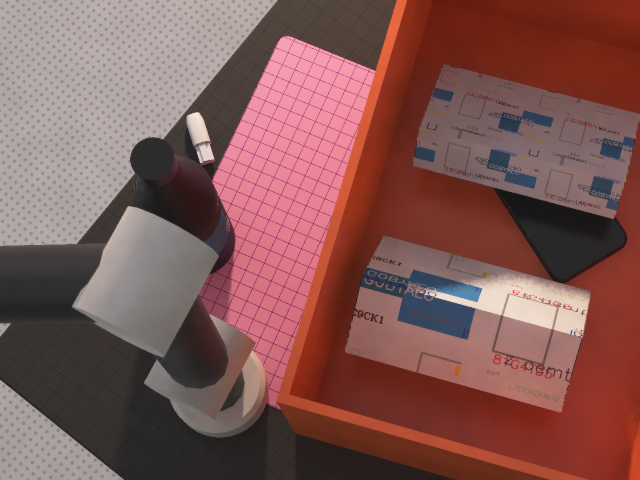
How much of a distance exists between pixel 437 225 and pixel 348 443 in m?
0.194

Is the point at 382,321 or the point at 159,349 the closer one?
the point at 159,349

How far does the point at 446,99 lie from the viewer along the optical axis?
1.316 meters

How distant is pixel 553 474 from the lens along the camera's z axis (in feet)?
3.713

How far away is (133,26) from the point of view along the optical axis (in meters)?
2.387

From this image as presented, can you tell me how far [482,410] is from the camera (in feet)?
4.305

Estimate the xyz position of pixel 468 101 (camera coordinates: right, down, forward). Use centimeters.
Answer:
(11.6, -10.8, 131.7)

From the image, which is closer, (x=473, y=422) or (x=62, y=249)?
(x=62, y=249)

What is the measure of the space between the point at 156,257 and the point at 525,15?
1.856 feet

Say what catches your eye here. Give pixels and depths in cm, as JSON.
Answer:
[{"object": "bottle", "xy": [181, 195], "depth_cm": 118.8}, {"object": "box", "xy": [469, 323], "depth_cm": 122.8}]

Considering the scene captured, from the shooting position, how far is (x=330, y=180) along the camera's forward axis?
4.484 feet

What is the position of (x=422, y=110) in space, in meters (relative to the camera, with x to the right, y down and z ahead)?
(0.083, -0.105, 1.373)

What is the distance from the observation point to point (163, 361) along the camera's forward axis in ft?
3.513

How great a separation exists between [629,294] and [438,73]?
237 millimetres

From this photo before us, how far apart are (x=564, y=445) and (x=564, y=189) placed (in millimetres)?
197

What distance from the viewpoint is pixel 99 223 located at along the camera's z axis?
1.371m

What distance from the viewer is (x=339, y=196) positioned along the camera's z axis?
118.7 cm

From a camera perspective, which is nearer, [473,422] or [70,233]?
[473,422]
